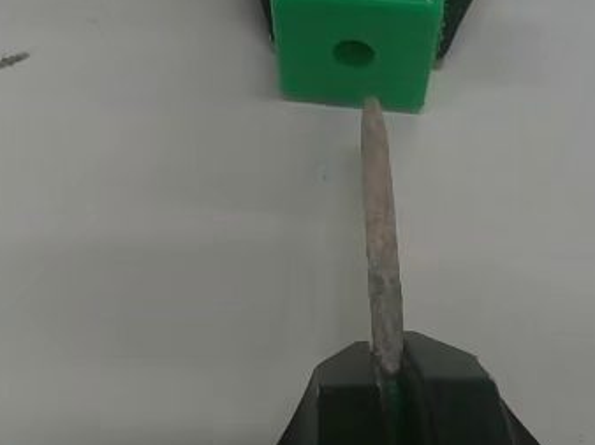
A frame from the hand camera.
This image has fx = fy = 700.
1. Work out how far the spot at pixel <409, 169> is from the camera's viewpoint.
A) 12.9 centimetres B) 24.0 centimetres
A
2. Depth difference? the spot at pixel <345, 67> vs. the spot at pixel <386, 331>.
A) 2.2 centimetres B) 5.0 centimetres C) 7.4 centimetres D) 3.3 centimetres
D
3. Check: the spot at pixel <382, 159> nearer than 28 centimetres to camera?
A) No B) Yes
B
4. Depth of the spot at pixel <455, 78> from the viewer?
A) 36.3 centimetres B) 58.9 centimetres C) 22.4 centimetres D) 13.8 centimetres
D
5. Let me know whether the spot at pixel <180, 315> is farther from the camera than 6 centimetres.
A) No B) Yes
B
